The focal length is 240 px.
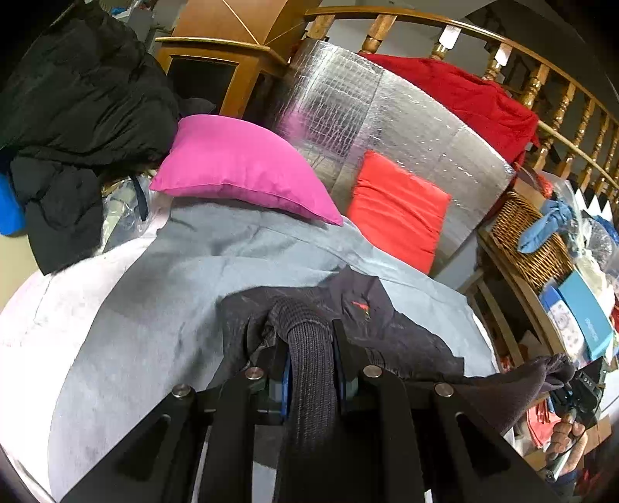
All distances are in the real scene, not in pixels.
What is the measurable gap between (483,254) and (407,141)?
2.158 ft

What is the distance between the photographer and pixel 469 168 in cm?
71.1

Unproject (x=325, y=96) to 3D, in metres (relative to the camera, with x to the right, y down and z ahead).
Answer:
(0.046, -0.549, 0.639)

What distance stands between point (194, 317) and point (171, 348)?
0.200 ft

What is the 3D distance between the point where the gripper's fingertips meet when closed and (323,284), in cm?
33.9

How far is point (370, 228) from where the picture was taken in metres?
0.723

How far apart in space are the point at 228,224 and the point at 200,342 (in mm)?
230

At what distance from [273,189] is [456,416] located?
38.1 cm

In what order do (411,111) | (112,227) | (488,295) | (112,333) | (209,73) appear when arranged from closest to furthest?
(112,333), (112,227), (209,73), (411,111), (488,295)

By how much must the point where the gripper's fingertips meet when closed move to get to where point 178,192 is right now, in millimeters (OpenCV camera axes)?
(-194, -142, 170)

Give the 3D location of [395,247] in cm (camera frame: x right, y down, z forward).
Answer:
(27.3, -6.0, 73.8)

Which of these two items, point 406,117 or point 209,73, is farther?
point 406,117

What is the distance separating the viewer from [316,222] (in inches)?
20.81

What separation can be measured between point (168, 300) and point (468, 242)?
1.122 m

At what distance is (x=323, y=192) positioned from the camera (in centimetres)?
48.6

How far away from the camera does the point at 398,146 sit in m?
0.722

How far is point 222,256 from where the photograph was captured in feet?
1.372

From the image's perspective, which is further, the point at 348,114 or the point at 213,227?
the point at 348,114

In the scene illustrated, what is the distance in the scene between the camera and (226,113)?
51.9 cm

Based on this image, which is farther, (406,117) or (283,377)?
(406,117)

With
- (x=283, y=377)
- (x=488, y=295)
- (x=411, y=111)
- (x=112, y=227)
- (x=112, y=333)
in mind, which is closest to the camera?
(x=283, y=377)

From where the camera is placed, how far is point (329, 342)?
0.326 ft

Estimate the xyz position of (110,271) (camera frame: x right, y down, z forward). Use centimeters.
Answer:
(-33.4, 1.0, 29.4)

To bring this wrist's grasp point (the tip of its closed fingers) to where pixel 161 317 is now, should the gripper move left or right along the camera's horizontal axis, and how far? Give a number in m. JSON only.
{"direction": "left", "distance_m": 0.212}

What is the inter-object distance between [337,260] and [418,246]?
395 millimetres

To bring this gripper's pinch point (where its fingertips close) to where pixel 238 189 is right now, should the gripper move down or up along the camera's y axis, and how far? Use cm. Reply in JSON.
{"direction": "up", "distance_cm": 15.2}

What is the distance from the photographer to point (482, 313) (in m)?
0.954
